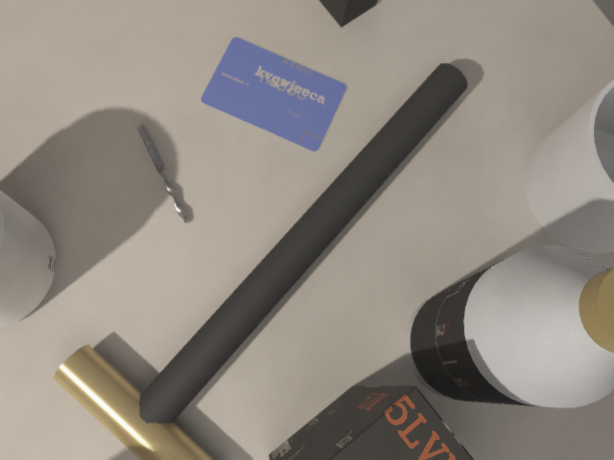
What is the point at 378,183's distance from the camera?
0.41 metres

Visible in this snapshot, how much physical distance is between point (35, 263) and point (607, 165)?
0.37 m

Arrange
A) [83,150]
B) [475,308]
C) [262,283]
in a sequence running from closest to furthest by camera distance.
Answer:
[475,308], [262,283], [83,150]

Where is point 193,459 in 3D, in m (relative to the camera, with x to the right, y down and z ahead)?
(-0.063, 0.127, 0.359)

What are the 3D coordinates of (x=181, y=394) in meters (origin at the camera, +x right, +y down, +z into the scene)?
(-0.071, 0.093, 0.367)

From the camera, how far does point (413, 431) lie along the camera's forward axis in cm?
23.4

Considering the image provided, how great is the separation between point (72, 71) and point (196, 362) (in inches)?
8.42

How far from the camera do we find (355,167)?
1.337ft

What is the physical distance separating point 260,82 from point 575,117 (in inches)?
7.92

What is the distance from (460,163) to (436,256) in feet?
0.22

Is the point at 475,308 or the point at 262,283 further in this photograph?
the point at 262,283

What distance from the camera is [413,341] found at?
15.17 inches

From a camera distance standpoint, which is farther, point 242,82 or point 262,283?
point 242,82

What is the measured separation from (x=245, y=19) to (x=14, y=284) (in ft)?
0.77

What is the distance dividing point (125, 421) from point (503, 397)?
0.20 meters

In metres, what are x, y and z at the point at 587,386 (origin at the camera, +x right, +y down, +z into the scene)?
(0.109, 0.061, 0.252)

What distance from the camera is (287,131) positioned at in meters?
0.43

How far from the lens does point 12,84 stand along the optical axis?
42.8 centimetres

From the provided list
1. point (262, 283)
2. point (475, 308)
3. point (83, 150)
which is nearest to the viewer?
point (475, 308)

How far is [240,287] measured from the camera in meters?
0.39

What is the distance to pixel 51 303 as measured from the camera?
1.303 feet

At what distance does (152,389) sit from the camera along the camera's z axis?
0.37 m
